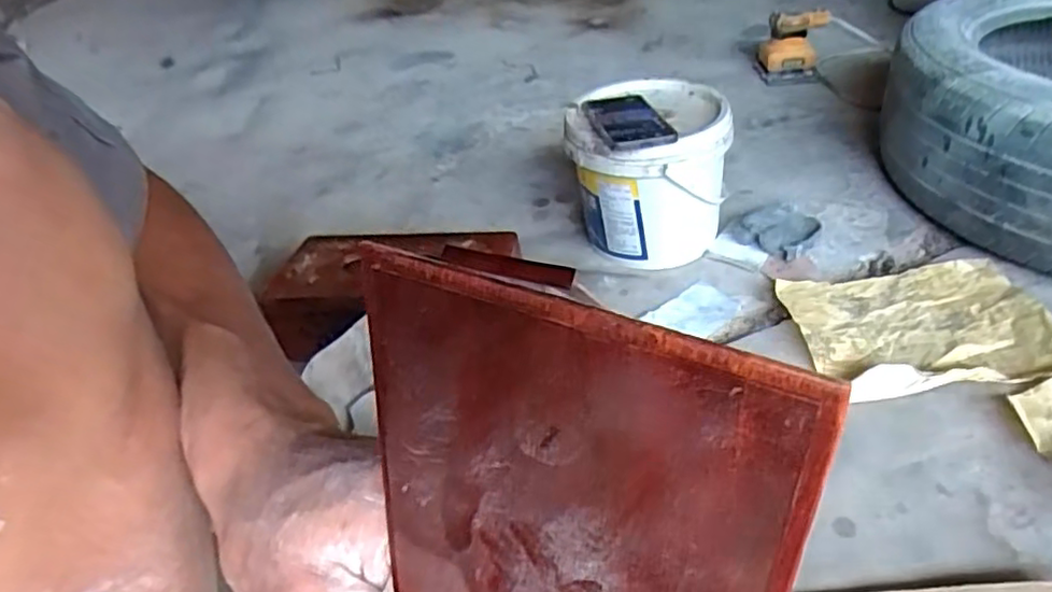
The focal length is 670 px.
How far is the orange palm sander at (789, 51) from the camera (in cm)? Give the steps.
Opposite edges: (828, 11), (766, 82)
Real size ≈ 18.5 cm
Size in pixels = √((828 - 766)² + (82 - 11)²) = 94 px
Depth = focal length × real size / size in pixels = 670 × 18.5 / 94 = 131.9 cm
